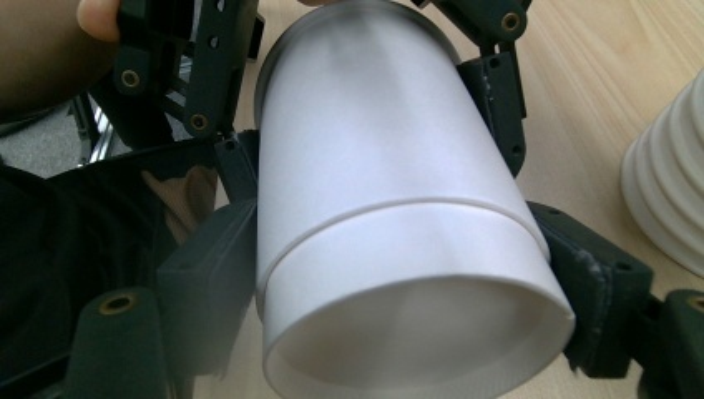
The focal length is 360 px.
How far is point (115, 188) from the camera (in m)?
0.284
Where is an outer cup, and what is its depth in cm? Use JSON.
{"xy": [414, 308], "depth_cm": 6.5}
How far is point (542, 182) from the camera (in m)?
0.176
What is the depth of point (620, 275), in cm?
6.2
